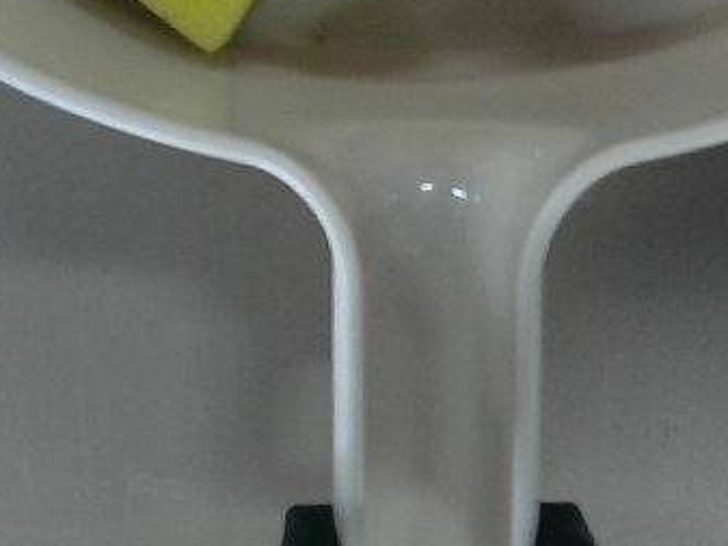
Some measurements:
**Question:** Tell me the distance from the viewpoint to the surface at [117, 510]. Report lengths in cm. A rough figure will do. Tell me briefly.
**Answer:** 24 cm.

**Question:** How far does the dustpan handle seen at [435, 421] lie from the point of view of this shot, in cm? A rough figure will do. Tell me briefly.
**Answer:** Around 16 cm.

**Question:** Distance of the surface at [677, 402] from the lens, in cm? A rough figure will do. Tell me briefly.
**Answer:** Around 24 cm.

